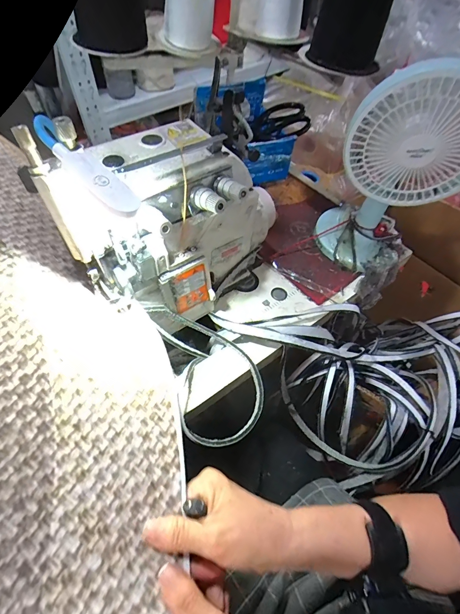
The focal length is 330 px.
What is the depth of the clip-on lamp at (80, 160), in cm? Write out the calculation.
Opposite edges: (33, 120), (135, 213)
Physical size ≈ 12.1 cm
Size in the image = √((135 - 33)² + (213 - 120)²) = 138 px
Distance from the camera = focal length × physical size / size in the image = 330 × 12.1 / 138 = 28.9 cm
